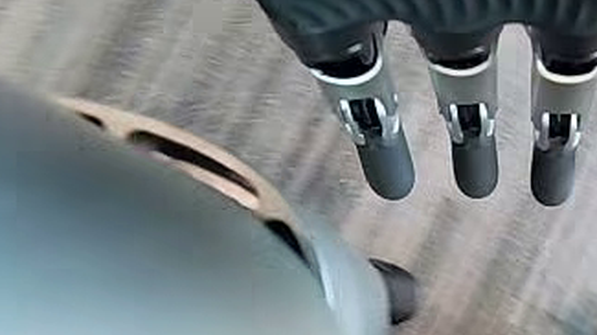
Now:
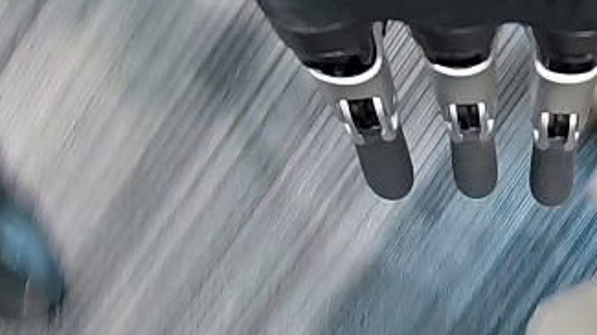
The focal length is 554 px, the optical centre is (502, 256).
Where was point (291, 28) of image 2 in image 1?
on the gripper
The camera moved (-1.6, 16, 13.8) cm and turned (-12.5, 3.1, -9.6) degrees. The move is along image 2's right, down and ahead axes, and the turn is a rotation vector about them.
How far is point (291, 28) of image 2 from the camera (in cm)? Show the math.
Match in image 1: it moves with the camera, so can't triangulate
Depth ≈ 9.5 cm
